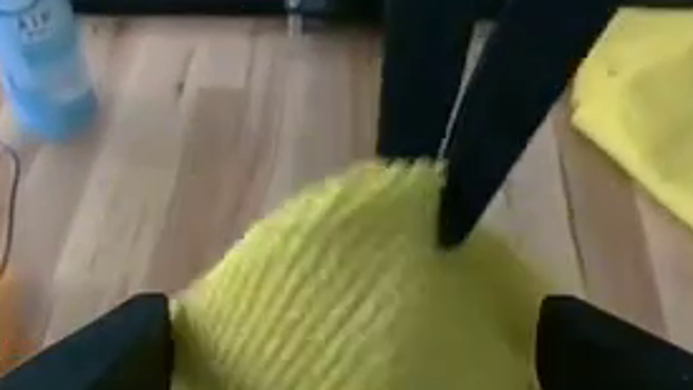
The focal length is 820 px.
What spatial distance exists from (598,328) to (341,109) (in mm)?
505

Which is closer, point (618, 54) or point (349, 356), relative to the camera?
point (349, 356)

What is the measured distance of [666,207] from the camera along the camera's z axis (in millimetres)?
526

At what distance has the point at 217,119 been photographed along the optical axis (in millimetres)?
589

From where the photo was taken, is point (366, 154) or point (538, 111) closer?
point (538, 111)

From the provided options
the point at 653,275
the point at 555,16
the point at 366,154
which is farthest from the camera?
the point at 366,154

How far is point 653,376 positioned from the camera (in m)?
0.083

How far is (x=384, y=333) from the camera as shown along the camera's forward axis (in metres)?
0.091

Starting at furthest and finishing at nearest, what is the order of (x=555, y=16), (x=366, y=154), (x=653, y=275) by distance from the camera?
(x=366, y=154) → (x=653, y=275) → (x=555, y=16)

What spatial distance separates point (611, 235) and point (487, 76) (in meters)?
0.452

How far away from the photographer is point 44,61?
52.2 centimetres

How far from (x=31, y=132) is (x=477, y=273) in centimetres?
54.2

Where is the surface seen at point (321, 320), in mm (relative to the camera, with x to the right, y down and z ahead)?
(-3, 14, 92)

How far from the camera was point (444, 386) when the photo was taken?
93 millimetres

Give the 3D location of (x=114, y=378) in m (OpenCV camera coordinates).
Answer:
(-0.023, 0.018, 0.078)

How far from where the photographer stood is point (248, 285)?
95 mm

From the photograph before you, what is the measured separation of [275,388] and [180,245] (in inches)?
16.76

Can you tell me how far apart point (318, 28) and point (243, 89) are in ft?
0.307

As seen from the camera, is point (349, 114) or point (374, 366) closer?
point (374, 366)

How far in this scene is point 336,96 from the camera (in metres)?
0.603

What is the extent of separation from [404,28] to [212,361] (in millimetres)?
45

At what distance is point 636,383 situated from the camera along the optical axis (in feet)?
0.275

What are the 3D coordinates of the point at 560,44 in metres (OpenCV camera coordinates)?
(0.022, -0.015, 0.084)
